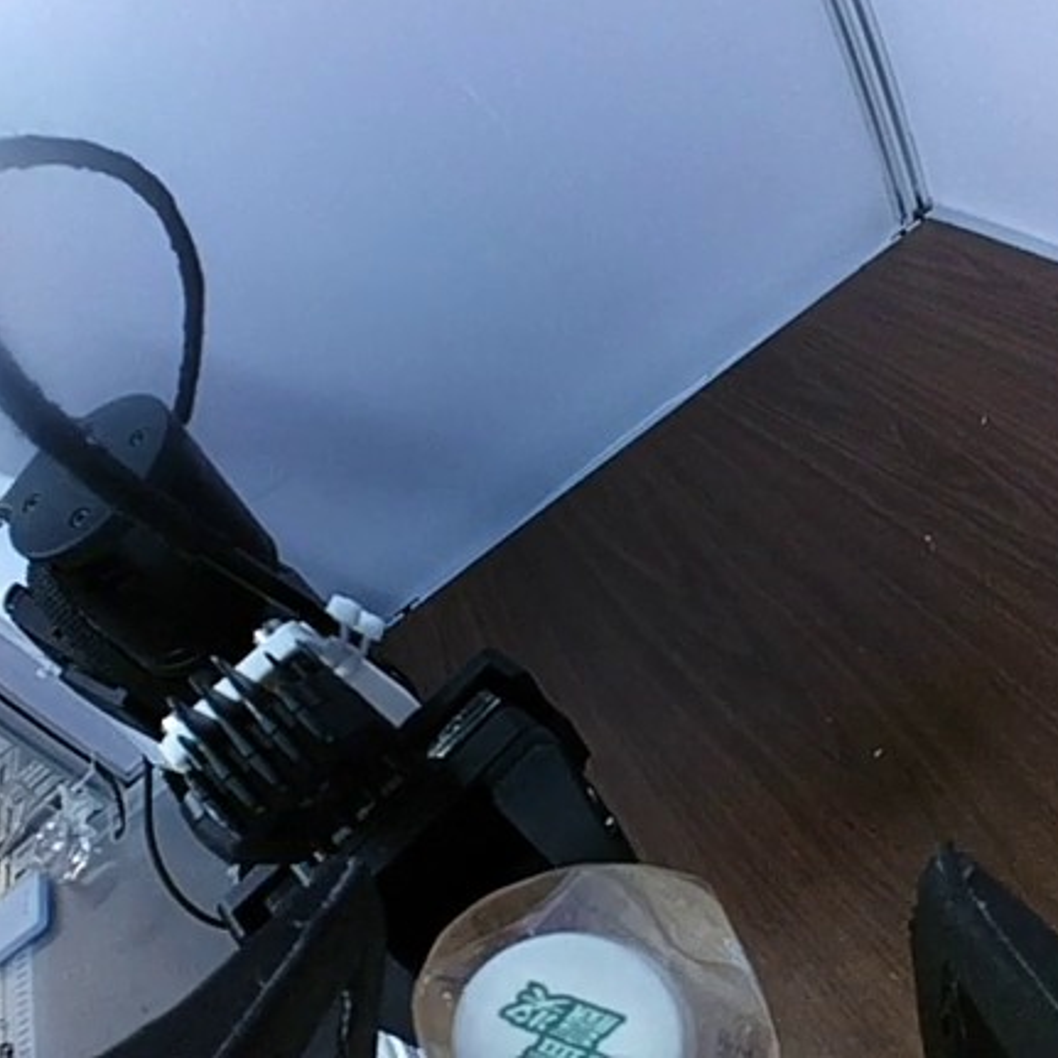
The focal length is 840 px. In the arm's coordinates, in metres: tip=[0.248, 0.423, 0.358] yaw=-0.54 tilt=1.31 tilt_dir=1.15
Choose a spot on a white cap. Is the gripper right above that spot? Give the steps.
White cap: pixel (578, 990)
Going straight down, the gripper lands: below the picture
Error right in the picture ≈ -0.014 m
Error up in the picture ≈ -0.008 m (measured parallel to the ground, though from here the point appears above the landing spot)
Picture right, in the arm's axes = (cos(yaw), sin(yaw)) = (cos(-0.54), sin(-0.54)) = (0.858, -0.514)
Picture up, in the arm's axes = (-sin(yaw), cos(yaw)) = (0.514, 0.858)
Move = error right * picture right + error up * picture up = -0.014 * (0.858, -0.514) + (-0.008) * (0.514, 0.858) = (-0.016, 0.000) m
New position = tip + move = (0.248, 0.423) + (-0.016, 0.000) = (0.232, 0.423) m
Length of the move = sqrt((-0.016)^2 + 0.000^2) = 0.016 m
Lined up (within 0.02 m)? 0.016 < 0.02, so yes
